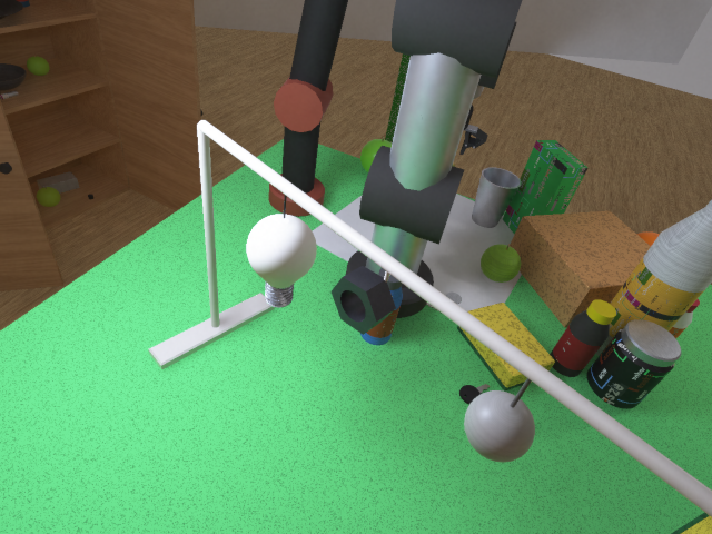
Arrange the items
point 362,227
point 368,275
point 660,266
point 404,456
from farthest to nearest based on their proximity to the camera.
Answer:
1. point 362,227
2. point 660,266
3. point 404,456
4. point 368,275

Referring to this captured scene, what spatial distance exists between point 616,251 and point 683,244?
185 mm

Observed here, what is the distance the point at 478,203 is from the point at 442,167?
1.113 feet

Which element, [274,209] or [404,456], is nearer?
[404,456]

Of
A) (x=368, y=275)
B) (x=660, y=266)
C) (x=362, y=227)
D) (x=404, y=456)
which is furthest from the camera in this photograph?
(x=362, y=227)

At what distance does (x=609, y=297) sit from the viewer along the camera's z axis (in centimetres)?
67.9

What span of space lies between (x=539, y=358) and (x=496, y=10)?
405mm

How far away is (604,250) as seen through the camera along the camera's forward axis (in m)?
0.724

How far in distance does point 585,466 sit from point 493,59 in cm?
44.9

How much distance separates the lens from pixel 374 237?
63.4 centimetres

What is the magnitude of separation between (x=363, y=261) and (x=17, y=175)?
105.0 cm

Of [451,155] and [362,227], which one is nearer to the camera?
[451,155]

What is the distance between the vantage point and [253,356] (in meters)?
0.579

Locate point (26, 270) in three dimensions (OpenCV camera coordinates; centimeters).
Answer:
(-98.0, 1.2, 140.3)

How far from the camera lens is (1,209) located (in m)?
1.260

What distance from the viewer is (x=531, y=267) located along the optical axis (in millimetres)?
757

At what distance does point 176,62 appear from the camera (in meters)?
1.443

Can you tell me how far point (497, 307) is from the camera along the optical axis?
2.170 feet

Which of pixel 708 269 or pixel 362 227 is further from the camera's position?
pixel 362 227

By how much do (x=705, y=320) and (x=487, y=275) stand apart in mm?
369

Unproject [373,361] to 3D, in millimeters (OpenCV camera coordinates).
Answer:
(22, 120, 602)

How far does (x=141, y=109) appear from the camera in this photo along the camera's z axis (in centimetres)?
162.7

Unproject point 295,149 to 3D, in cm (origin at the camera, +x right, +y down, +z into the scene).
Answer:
(-9.6, -18.6, 74.6)
